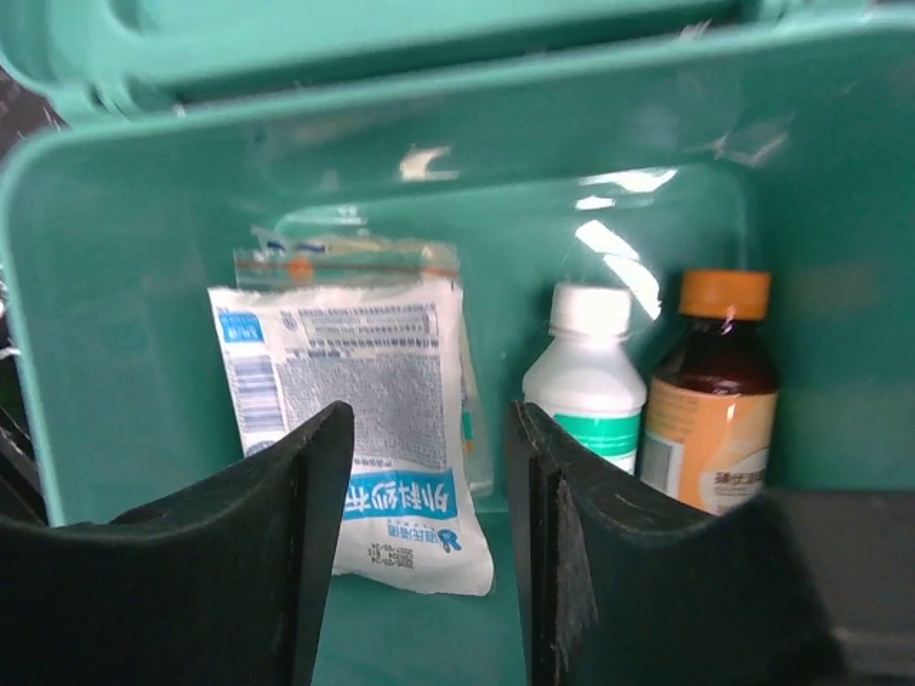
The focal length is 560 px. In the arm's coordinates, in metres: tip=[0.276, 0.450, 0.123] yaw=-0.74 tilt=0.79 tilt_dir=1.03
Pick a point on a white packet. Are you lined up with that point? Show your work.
White packet: at (376, 349)
Where the gripper would land if it went straight down: (444, 395)
Gap right in the picture ≈ -0.022 m
Gap up in the picture ≈ 0.014 m
Picture right, in the arm's axes = (cos(yaw), sin(yaw)) = (cos(-0.74), sin(-0.74)) = (0.738, -0.674)
Picture up, in the arm's axes = (-sin(yaw), cos(yaw)) = (0.674, 0.738)
Move = gap right × picture right + gap up × picture up = -0.022 × (0.738, -0.674) + 0.014 × (0.674, 0.738) = (-0.007, 0.025) m
Target = tip + move = (0.276, 0.450) + (-0.007, 0.025) = (0.269, 0.475) m
Distance to move = √((-0.007)² + 0.025²) = 0.026 m
Lined up (within 0.02 m)? 0.026 ≥ 0.02, so no
